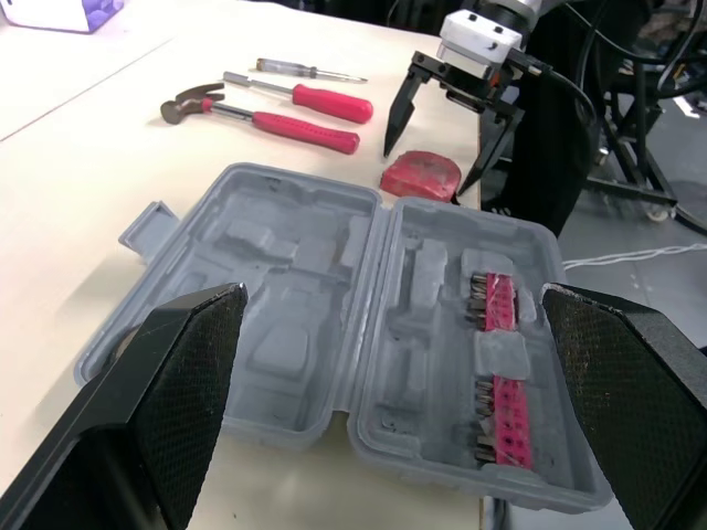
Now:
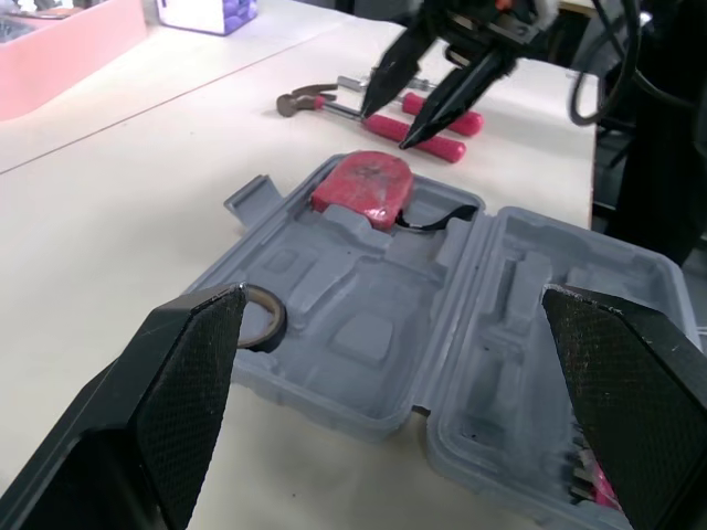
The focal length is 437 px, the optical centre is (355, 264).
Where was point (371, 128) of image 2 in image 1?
[263, 127]
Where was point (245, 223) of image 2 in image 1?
[145, 256]
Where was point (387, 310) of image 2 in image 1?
[300, 320]
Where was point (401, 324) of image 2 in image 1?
[315, 331]
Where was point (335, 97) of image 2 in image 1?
[222, 97]
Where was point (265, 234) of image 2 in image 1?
[169, 262]
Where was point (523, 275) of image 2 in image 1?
[421, 263]
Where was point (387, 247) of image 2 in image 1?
[293, 256]
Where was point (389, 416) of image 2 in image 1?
[313, 425]
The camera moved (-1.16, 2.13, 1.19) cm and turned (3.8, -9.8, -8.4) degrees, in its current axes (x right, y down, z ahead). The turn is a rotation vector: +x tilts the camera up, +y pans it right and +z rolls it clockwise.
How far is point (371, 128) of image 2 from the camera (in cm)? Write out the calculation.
Match in image 1: (263, 127)
Lens distortion: small
Without the rotation = (263, 127) rotated by (-3.8, 9.8, 8.4) degrees = (358, 154)
Disparity in y = 154 - 128 = 26 px
Pixels from centre = 154 - 264 = -110 px
Depth = (focal length · move down - pixels from centre · move ahead) / disparity = (437 · 2.13 - (-110) · 1.19) / 26 = (930.81 - (-130.9)) / 26 = 1061.71 / 26 = 40.8 cm
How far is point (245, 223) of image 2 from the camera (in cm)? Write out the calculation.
Match in image 1: (145, 256)
Lens distortion: small
Without the rotation = (145, 256) rotated by (-3.8, 9.8, 8.4) degrees = (232, 261)
Disparity in y = 261 - 223 = 38 px
Pixels from centre = 261 - 264 = -3 px
Depth = (focal length · move down - pixels from centre · move ahead) / disparity = (437 · 2.13 - (-3) · 1.19) / 38 = (930.81 - (-3.57)) / 38 = 934.38 / 38 = 24.6 cm
